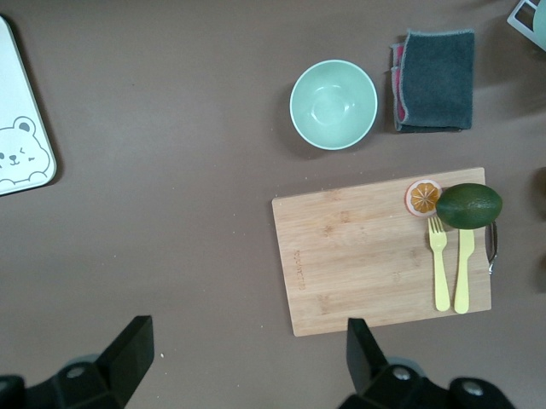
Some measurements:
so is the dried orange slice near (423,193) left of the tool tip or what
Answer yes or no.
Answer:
no
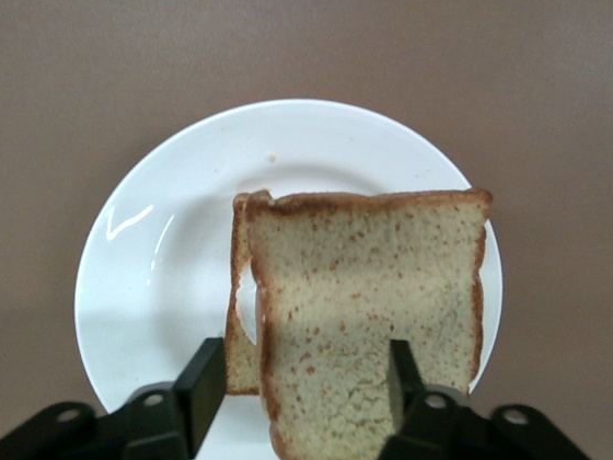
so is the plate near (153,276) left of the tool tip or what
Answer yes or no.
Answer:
yes
